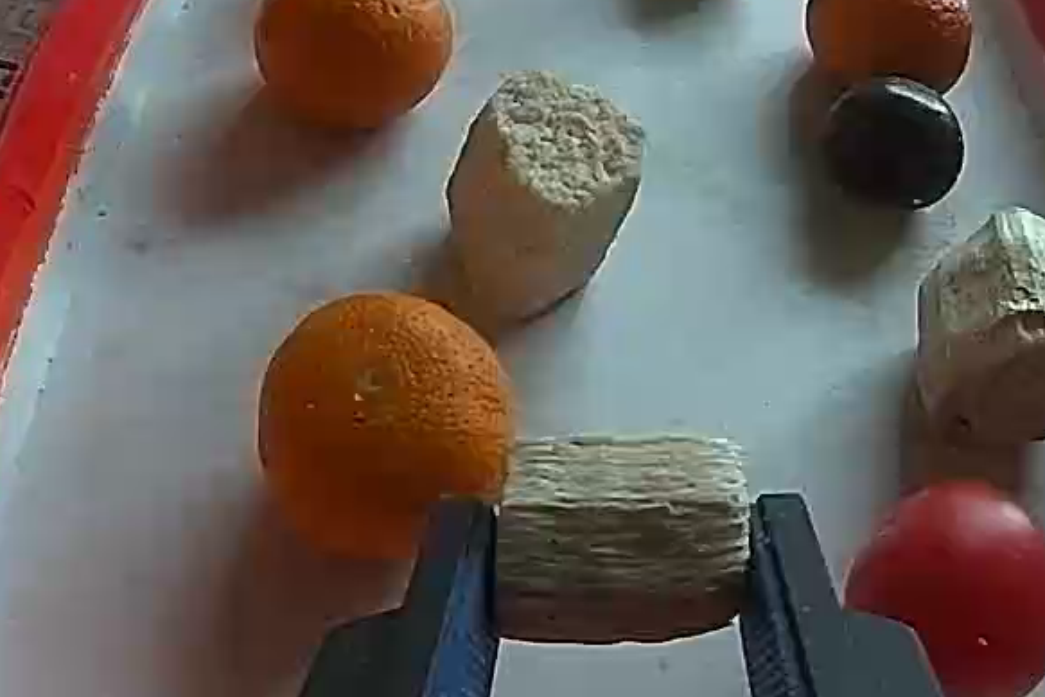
**Where, left or right, would the red tomato at 954,559 be in a top-bottom flipped copy of the picture?**
right

**Counting pixel rows from the top of the image, which of the red tomato at 954,559 or the orange at 385,406 has the lower row index?**
the orange

**If a person looks straight into the lens, is the orange at 385,406 on their left side relative to the red tomato at 954,559?**
no

**If the robot must leave behind whichever item appears nearer the bottom of the photo, which of the red tomato at 954,559 or the orange at 385,406 does it take?**
the orange

